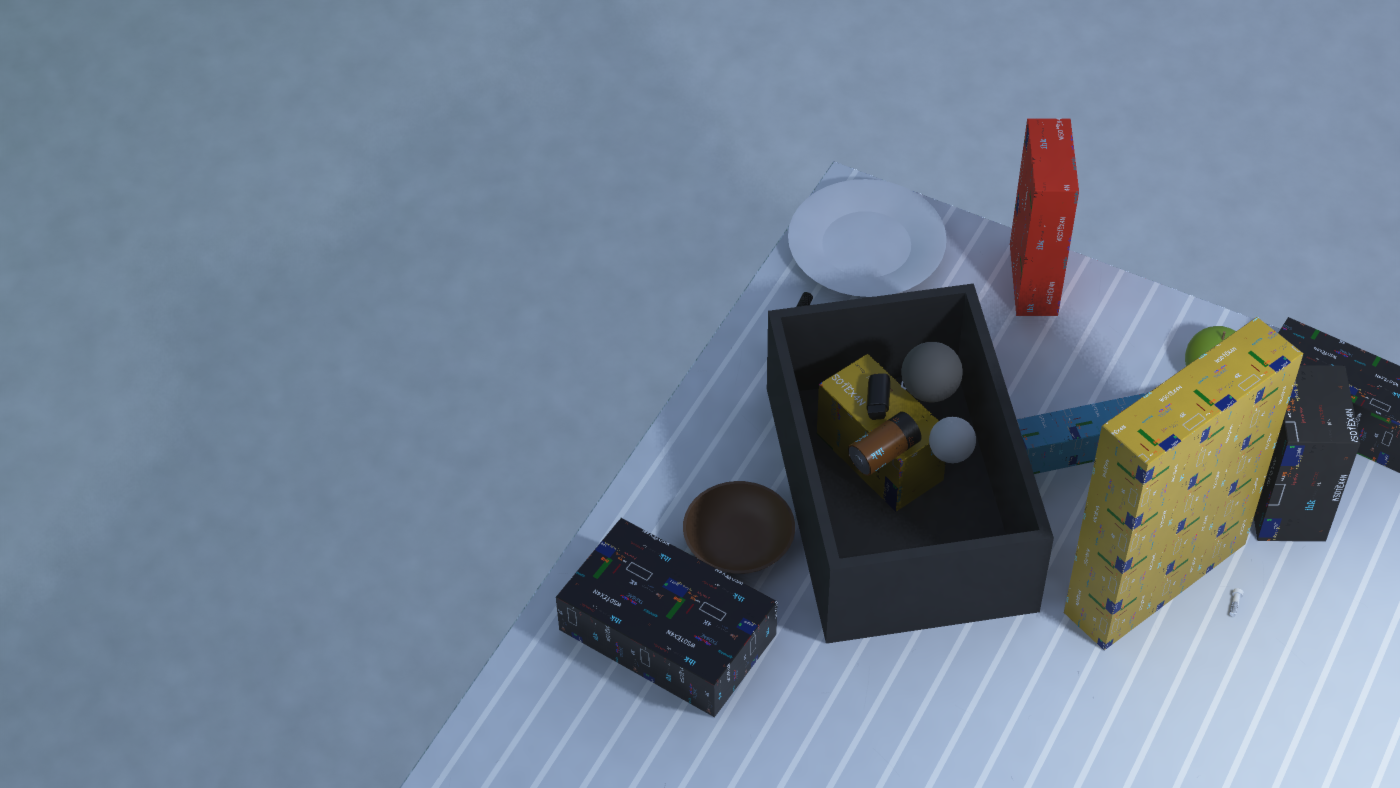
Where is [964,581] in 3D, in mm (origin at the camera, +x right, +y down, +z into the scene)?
(236, 167, 2075)

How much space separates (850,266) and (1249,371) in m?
0.555

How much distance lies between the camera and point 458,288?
10.593 feet

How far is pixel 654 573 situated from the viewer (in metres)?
2.100

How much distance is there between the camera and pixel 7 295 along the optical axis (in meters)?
3.230

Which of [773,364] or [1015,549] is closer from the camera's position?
[1015,549]

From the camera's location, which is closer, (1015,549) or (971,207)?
(1015,549)

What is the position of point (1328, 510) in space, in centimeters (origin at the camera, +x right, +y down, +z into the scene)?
(57.9, 10.7, 214.2)

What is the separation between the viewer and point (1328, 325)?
10.399 feet

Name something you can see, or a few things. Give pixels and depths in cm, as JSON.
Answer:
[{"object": "plug", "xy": [878, 396], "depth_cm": 216.8}, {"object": "battery", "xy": [884, 443], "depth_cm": 211.8}]

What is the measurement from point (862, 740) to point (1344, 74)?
71.31 inches

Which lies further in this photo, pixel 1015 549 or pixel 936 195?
pixel 936 195

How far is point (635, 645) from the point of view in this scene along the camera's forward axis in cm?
206.2

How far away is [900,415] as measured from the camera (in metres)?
2.136

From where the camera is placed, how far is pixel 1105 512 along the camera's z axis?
6.500 feet

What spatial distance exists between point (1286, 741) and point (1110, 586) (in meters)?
0.209

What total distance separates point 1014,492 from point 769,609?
0.830 feet

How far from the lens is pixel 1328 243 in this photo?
3.262 m
